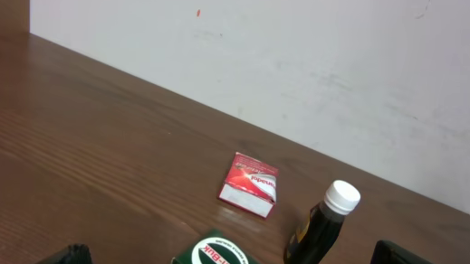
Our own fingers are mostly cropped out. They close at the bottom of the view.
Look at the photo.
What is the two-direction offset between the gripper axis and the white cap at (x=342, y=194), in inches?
Right 4.4 in, down 3.3 in
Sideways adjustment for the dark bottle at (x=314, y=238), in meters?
Right 0.091 m
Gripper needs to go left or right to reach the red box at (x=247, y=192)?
Right
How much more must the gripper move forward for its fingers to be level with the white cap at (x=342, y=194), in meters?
Around 0.161 m
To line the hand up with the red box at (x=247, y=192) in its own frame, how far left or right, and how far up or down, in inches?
Right 1.1 in, down 5.2 in
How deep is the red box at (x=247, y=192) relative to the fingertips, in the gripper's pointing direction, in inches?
Around 9.3 in
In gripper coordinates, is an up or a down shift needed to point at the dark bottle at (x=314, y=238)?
Down
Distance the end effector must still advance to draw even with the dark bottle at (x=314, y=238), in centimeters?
Around 15.9 cm
